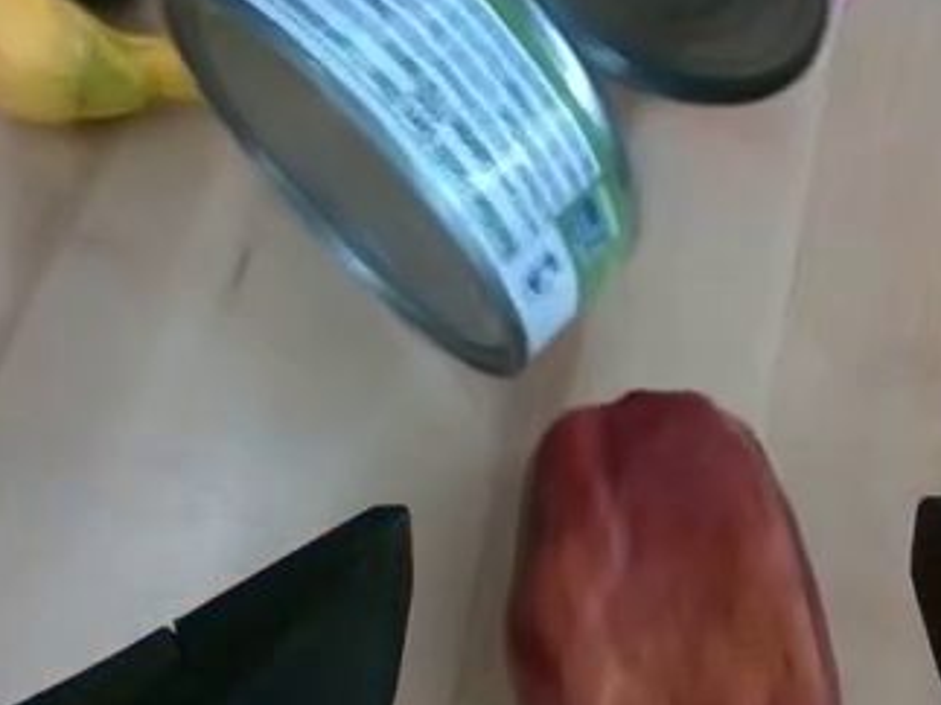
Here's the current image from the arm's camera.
What advance is still needed to bring the fingertips level with the yellow banana located at (59, 68)? Use millimeters. 98 mm
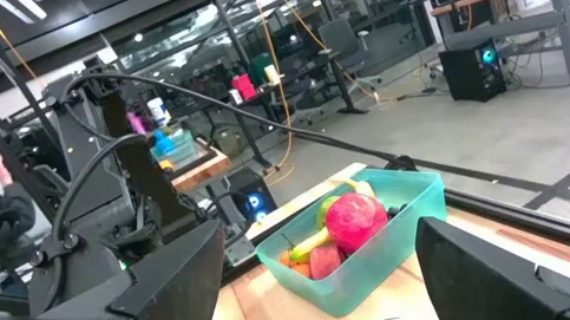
What advance is still needed to bring the fingertips level with the teal fruit bin located at (336, 293)? Use millimeters. 288 mm
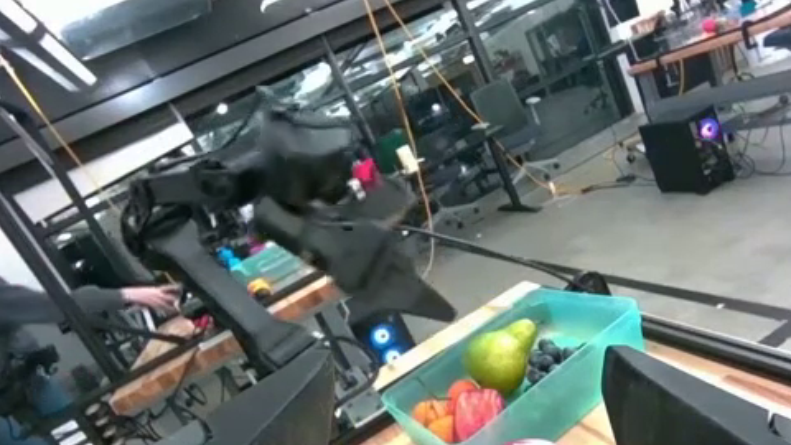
What advance is still needed to bring the fingertips level with the teal fruit bin located at (539, 422)? Use millimeters. 325 mm
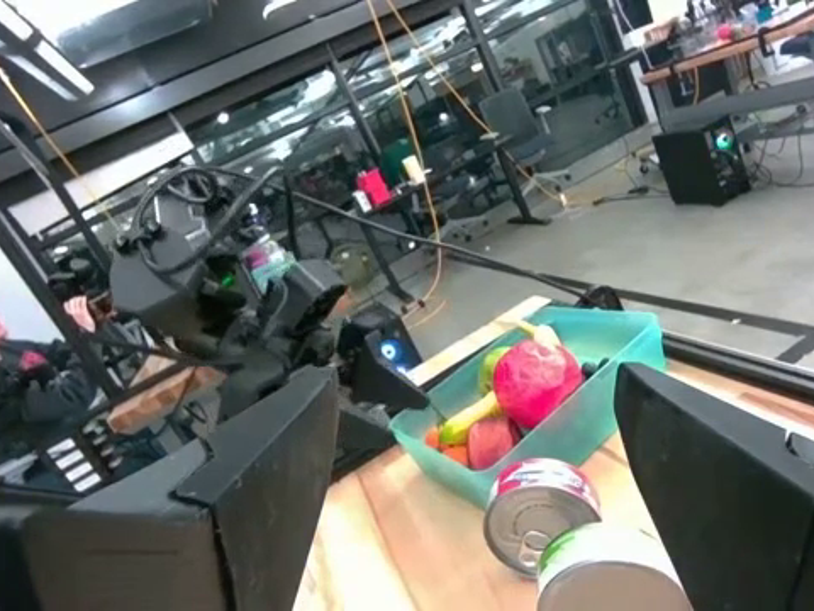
What advance is still needed to bring the fingertips level with the tuna can located at (543, 499)? Use millimeters. 211 mm
